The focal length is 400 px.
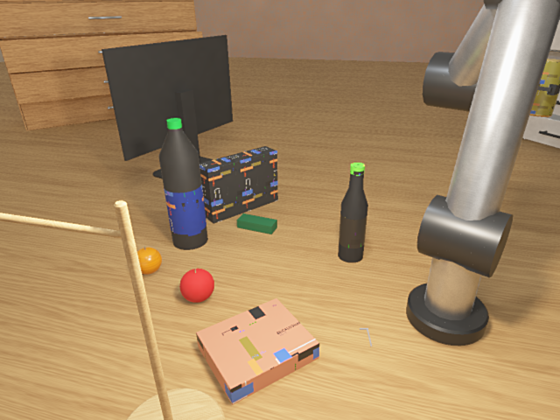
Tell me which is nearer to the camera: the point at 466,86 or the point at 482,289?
the point at 466,86

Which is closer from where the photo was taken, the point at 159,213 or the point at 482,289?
the point at 482,289

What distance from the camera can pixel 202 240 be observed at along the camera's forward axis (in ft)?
3.278

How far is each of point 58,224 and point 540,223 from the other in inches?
45.16

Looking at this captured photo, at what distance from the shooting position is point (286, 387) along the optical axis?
0.638 meters

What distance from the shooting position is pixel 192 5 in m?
2.025

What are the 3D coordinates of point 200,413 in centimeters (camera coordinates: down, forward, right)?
(29.5, 58.5, -11.5)

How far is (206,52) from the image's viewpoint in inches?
53.99

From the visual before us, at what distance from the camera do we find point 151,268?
2.894ft

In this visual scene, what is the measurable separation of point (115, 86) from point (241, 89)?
1.665 metres

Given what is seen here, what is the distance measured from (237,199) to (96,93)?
1212 millimetres

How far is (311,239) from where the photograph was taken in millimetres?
1026

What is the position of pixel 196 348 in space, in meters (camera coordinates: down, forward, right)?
(0.245, 0.712, -0.148)

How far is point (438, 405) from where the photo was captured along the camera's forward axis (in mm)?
604

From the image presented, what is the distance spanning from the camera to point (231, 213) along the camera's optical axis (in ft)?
3.699

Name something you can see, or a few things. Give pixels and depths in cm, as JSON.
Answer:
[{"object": "bottle", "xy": [183, 188], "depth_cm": 91.4}, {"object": "box", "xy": [239, 183], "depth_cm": 110.7}]

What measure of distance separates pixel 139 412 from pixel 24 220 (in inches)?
14.06

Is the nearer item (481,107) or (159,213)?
(481,107)
